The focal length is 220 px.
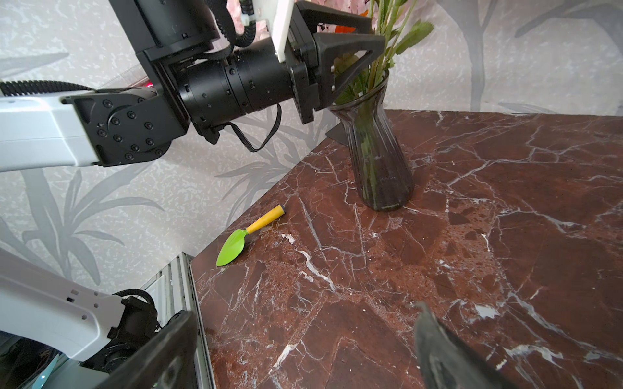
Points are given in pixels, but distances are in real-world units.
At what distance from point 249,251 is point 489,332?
44.0 centimetres

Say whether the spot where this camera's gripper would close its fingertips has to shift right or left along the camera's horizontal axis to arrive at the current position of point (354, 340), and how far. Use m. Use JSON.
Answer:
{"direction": "right", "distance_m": 0.068}

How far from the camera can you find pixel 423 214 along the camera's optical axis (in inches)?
14.81

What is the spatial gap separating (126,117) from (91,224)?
51.6cm

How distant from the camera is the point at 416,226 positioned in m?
0.367

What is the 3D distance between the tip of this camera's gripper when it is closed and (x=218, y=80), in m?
0.206

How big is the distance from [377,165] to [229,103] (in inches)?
9.65

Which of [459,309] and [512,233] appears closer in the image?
[459,309]

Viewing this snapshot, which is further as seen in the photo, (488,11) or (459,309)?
(488,11)

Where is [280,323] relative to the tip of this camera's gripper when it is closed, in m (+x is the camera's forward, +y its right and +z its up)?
(0.269, -0.041, -0.147)

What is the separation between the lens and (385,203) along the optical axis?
40.0cm

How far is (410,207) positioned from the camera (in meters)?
0.397

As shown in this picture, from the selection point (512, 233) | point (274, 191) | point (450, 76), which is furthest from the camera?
point (274, 191)

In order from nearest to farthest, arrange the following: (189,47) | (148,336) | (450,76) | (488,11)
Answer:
(189,47), (148,336), (488,11), (450,76)

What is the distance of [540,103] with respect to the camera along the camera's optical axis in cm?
40.9

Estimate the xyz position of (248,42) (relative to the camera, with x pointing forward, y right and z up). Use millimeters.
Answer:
(202, -52, 132)

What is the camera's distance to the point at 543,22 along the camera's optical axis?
1.154 ft

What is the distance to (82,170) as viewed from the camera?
1.618 feet

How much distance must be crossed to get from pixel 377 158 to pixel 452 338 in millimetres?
304

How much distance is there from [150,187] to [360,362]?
59.8 centimetres

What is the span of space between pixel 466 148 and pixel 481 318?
0.991 ft

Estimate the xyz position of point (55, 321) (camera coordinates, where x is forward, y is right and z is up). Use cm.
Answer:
(26.1, -29.9, -14.1)

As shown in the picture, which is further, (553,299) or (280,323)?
(280,323)

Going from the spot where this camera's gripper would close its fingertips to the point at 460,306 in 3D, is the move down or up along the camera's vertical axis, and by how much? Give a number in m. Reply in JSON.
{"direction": "down", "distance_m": 0.076}

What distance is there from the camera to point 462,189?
0.373 meters

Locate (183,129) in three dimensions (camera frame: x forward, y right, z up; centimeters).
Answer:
(20.6, -11.4, 5.9)

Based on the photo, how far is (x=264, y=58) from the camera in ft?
0.673
